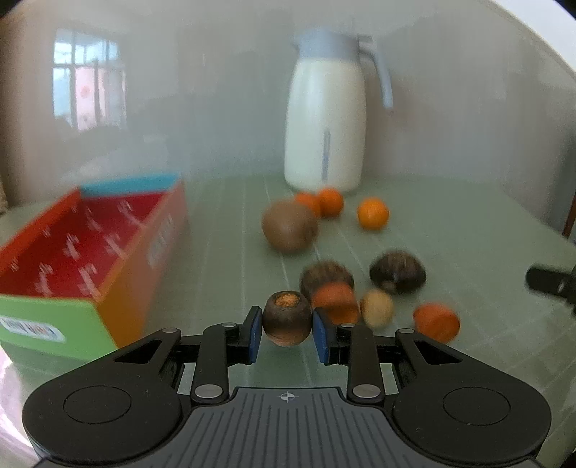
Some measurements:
Between pixel x=92, y=304 and pixel x=77, y=285, which is at greater depth? Answer in a sentence. Answer: Pixel x=77, y=285 is the farther one.
When you look at this picture and think about how far things are from the camera, which would you say is nearer, pixel x=343, y=305 or pixel x=464, y=169? Answer in a sentence. Answer: Pixel x=343, y=305 is nearer the lens.
From where the camera stands, is pixel x=176, y=252 or pixel x=355, y=36 closer? Answer in a sentence. Answer: Pretty sure it's pixel x=176, y=252.
For this image, determine the depth of pixel x=352, y=103. (Unit: cm) Answer in a sentence. Answer: It's 35 cm away.
Using depth, how far is pixel x=77, y=285 from pixel x=92, y=304 in cm? Tell me briefly. Answer: Somewhere around 14 cm.
Now find how far pixel x=176, y=252 is from pixel x=464, y=169. (Unit: cm) Tell me briefly. Answer: Just about 66 cm.
